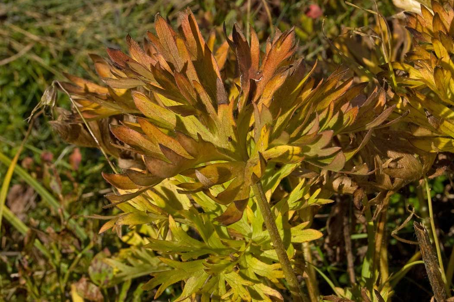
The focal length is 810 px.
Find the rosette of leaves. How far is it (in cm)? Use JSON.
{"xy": [220, 113], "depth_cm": 36.4}
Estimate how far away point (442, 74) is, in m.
0.394
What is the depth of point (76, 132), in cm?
47.4
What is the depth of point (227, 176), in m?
0.362
